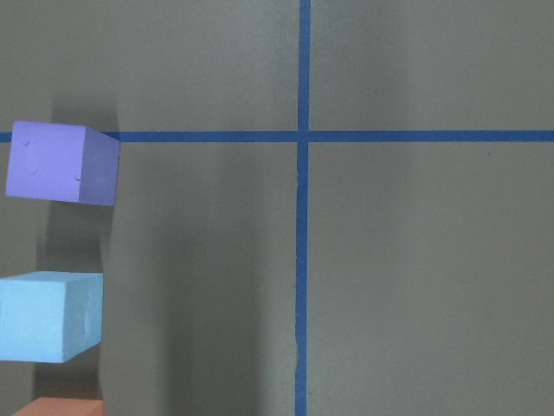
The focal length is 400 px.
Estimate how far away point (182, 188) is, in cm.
36.8
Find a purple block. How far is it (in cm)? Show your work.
Location: (61, 162)
Opposite edges: (59, 200), (66, 125)
Span in pixels = sqrt((66 - 59)**2 + (200 - 125)**2) = 75 px
Actual span ~ 5.9 cm
Distance = focal length * actual span / span in pixels = 400 * 5.9 / 75 = 31.5 cm
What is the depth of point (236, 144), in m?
0.367
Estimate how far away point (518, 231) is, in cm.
34.8
